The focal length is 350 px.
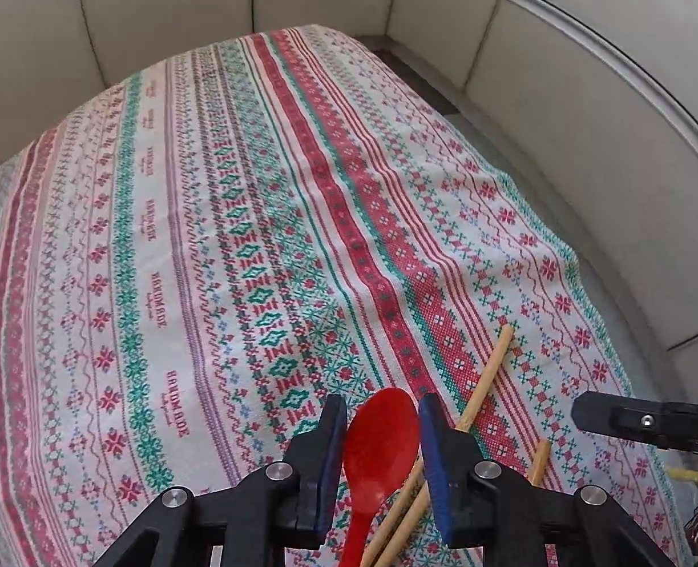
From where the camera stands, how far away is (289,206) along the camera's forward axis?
0.794ft

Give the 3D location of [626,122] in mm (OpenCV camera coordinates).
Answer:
(443, -282, 399)

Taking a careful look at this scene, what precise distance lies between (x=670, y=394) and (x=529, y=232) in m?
0.602

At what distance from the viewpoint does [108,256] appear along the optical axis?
0.720 feet

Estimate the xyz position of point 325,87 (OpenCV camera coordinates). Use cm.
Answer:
(-2.8, -19.9, 31.7)

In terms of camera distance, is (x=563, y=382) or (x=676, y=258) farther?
(x=676, y=258)

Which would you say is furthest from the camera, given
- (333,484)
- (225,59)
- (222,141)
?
(225,59)

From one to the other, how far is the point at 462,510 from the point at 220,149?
11.64 inches

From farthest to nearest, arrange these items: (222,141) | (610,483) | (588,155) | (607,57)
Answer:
(588,155)
(607,57)
(222,141)
(610,483)

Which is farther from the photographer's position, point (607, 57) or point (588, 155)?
point (588, 155)

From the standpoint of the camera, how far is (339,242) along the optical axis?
235 millimetres

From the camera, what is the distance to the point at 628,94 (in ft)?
1.220

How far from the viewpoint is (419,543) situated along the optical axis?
148 millimetres

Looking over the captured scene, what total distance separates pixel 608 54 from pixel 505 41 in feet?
0.784

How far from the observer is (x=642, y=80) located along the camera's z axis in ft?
1.093

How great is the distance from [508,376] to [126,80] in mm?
522

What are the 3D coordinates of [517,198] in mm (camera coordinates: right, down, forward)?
(141, -75, 269)

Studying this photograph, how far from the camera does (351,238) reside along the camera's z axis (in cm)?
23.5

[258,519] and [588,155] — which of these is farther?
[588,155]

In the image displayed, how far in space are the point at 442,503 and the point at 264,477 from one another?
0.145 ft

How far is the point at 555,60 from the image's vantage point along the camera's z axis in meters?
0.469

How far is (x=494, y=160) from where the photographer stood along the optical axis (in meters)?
0.750

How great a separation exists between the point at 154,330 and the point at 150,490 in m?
0.097
